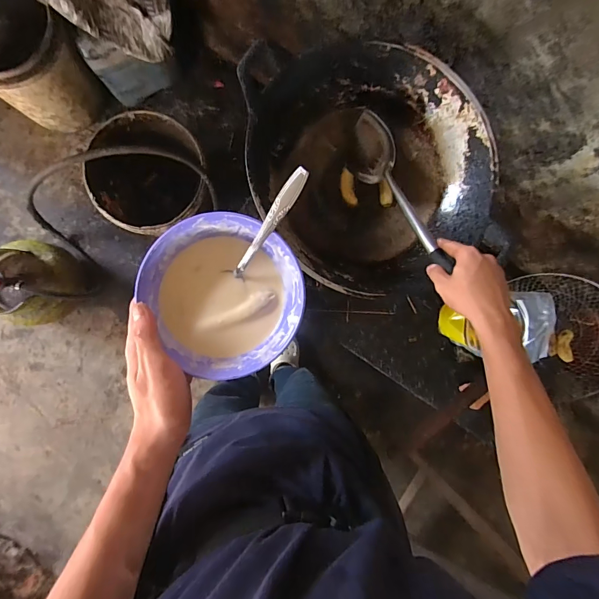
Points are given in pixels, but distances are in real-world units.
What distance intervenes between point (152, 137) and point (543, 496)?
1.202 m

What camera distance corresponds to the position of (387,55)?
66.8 centimetres

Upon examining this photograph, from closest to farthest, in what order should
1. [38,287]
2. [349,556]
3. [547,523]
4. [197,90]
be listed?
1. [349,556]
2. [547,523]
3. [38,287]
4. [197,90]

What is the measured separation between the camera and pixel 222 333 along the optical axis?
0.355 metres

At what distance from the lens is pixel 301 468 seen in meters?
0.375

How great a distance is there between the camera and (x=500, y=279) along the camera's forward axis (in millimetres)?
439

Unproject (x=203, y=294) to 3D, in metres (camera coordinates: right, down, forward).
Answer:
(-0.092, -0.004, 0.354)

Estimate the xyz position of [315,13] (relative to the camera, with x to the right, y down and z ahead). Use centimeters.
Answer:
(4.2, -75.8, 97.3)

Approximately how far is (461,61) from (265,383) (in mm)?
1145

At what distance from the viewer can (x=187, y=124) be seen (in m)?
1.492

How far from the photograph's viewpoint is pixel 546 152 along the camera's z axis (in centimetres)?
95.3

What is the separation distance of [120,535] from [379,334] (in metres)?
0.739

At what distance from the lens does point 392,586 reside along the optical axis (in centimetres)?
24.7

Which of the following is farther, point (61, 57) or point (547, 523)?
point (61, 57)

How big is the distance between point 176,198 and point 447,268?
1.184m

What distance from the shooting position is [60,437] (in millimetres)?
1411

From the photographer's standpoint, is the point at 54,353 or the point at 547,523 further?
the point at 54,353

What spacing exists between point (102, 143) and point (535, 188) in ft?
4.257

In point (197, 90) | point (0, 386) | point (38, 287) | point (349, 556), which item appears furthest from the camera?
point (197, 90)

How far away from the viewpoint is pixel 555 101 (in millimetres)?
818

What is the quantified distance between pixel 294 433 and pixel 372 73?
2.136 feet

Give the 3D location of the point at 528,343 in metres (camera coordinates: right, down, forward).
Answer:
(0.495, 0.095, 0.794)

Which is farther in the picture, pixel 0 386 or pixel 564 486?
pixel 0 386
